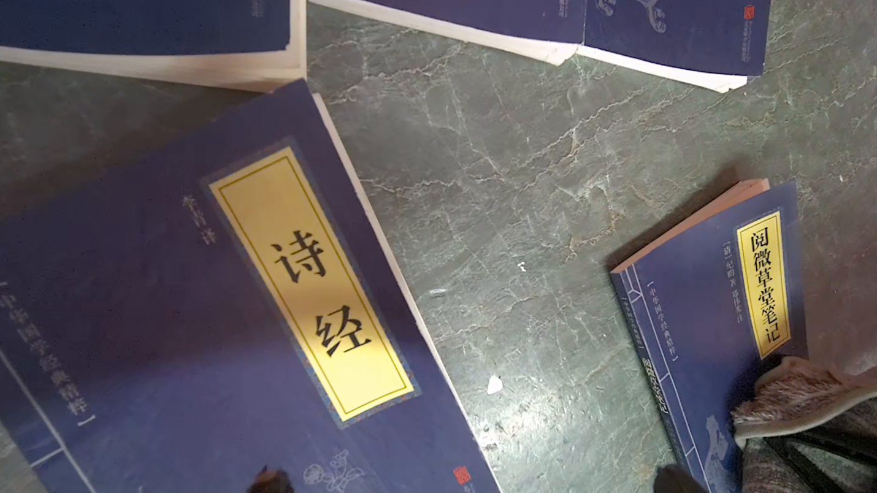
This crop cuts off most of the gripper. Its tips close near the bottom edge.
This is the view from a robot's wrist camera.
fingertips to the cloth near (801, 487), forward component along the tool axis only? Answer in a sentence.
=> For the fingertips to be even with the cloth near (801, 487), the arm must advance 10.1 cm.
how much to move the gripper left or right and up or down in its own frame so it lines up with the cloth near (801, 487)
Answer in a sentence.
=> To center the cloth near (801, 487) on the tool axis, the gripper moves 19.8 cm to the right and 14.2 cm down.
